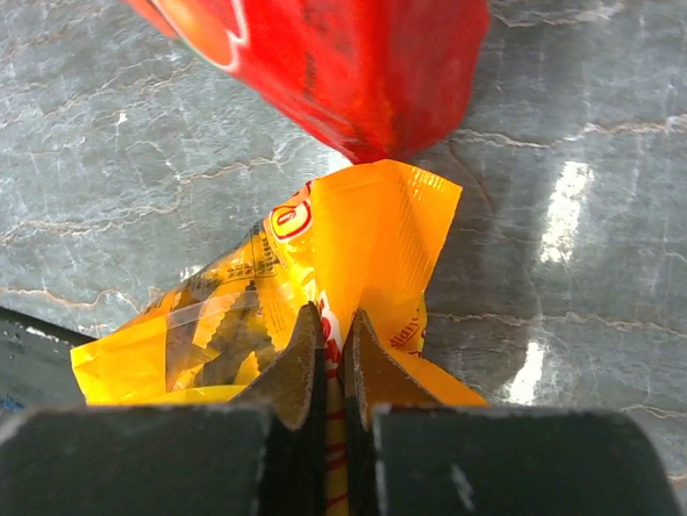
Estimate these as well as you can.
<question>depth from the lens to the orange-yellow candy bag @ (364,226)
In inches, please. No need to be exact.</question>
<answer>5 in</answer>
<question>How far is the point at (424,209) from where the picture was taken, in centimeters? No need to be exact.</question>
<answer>14 cm</answer>
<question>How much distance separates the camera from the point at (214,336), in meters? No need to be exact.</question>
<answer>0.16 m</answer>
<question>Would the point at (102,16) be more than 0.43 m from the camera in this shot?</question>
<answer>no</answer>
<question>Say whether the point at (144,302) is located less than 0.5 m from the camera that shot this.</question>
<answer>yes</answer>
